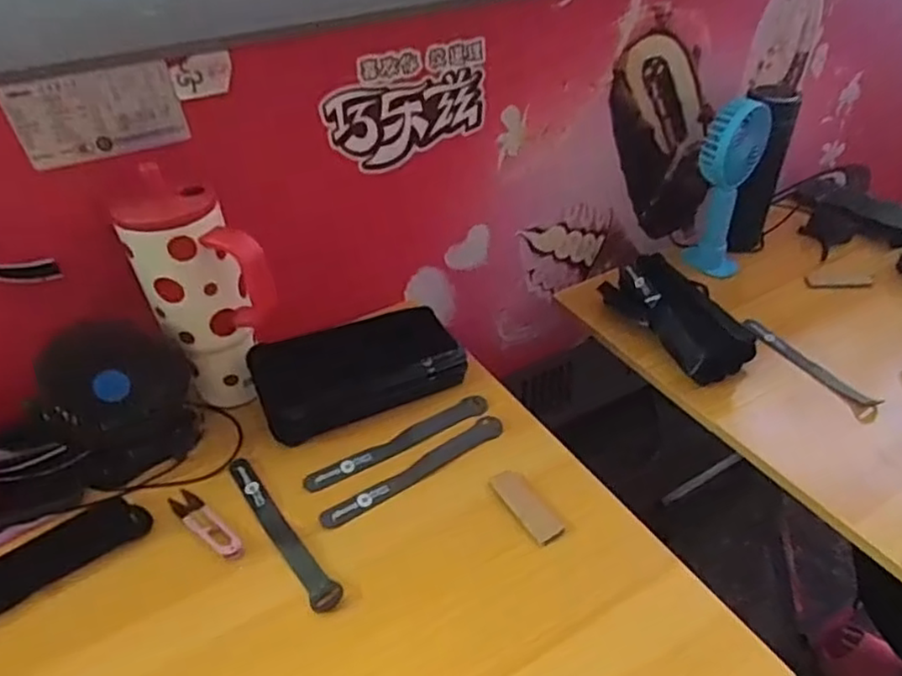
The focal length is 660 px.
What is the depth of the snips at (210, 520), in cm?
58.0
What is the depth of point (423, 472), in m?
0.618
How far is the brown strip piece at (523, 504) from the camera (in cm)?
59.4
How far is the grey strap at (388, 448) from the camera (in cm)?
65.3
